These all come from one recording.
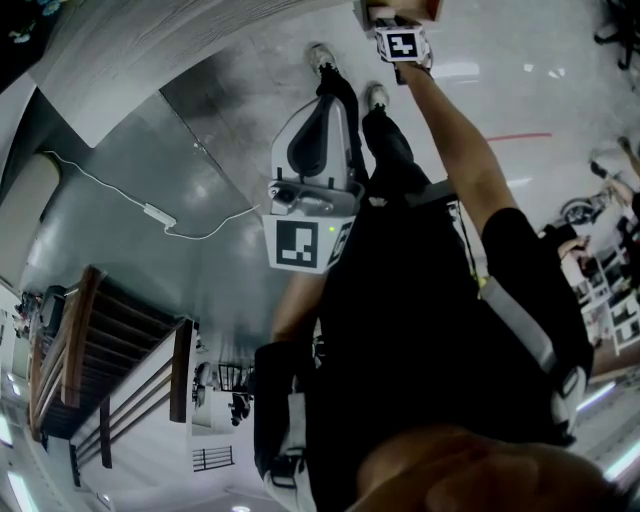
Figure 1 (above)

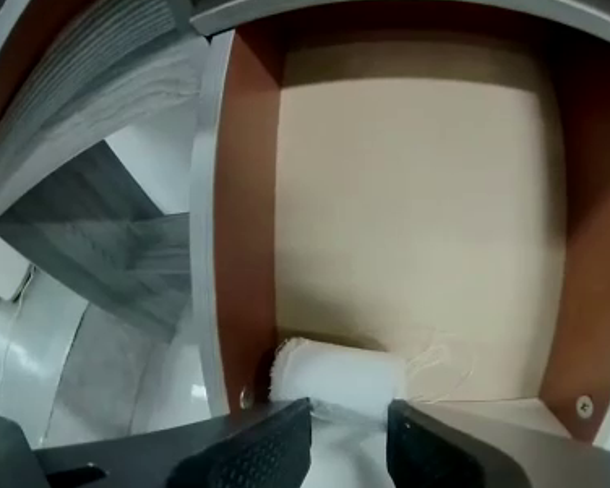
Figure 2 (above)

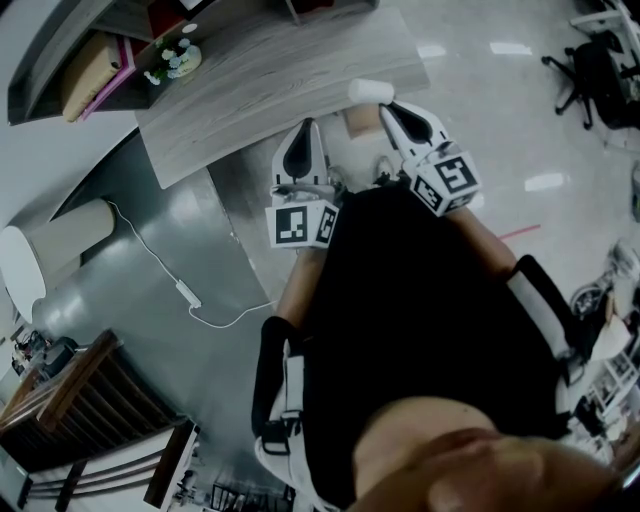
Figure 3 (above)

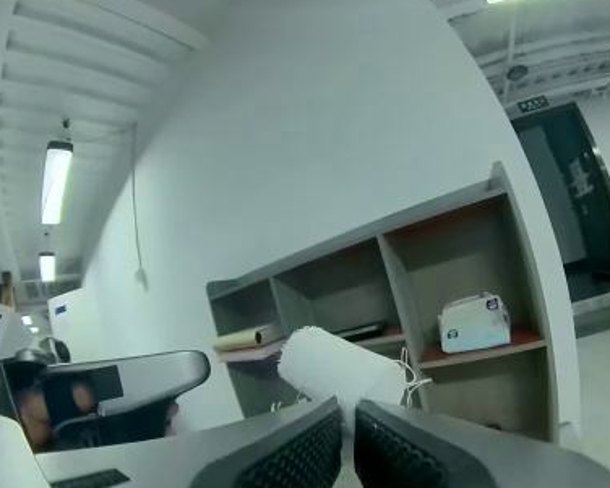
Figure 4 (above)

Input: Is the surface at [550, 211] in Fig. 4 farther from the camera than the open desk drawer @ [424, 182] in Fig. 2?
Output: Yes.
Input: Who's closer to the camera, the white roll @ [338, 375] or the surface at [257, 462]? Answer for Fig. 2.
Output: The surface at [257, 462].
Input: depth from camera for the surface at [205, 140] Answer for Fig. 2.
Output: 8.5 cm.
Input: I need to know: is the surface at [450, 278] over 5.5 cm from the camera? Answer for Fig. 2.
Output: Yes.
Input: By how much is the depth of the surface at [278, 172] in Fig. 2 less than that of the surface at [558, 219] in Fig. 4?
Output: 201.5 cm.
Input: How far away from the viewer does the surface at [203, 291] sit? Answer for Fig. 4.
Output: 103.6 cm.
